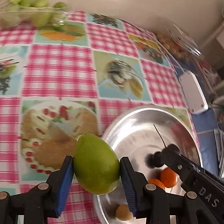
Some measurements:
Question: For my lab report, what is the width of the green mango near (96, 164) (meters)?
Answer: About 0.037 m

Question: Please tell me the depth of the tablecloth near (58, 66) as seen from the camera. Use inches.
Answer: About 9.0 in

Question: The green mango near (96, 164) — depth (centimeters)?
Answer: About 10.4 cm

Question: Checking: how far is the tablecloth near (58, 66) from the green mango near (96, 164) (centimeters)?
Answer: About 19.3 cm

